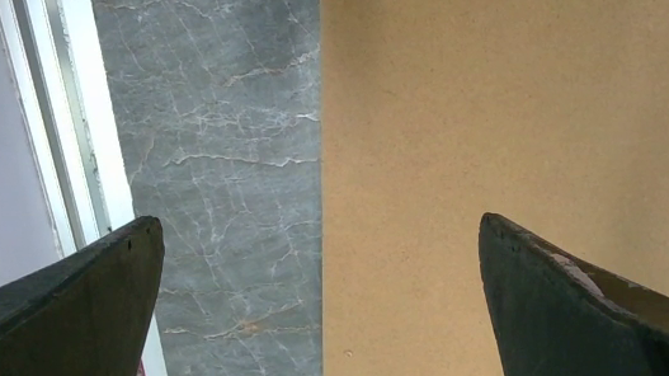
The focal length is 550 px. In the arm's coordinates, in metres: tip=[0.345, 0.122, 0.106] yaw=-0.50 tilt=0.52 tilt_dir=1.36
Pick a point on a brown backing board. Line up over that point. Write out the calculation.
Brown backing board: pixel (590, 62)
Spot straight below the gripper: (354, 120)
Gap right in the picture ≈ 0.091 m
Gap up in the picture ≈ 0.027 m
Picture right, in the arm's axes = (cos(yaw), sin(yaw)) = (cos(-0.50), sin(-0.50)) = (0.878, -0.479)
Picture up, in the arm's axes = (-sin(yaw), cos(yaw)) = (0.479, 0.878)
Move = gap right · picture right + gap up · picture up = 0.091 · (0.878, -0.479) + 0.027 · (0.479, 0.878) = (0.093, -0.020) m
Goal = tip + move = (0.345, 0.122) + (0.093, -0.020) = (0.438, 0.102) m
Length of the move = √(0.093² + (-0.020)²) = 0.095 m
Lined up already (within 0.02 m)? 0.095 ≥ 0.02, so no
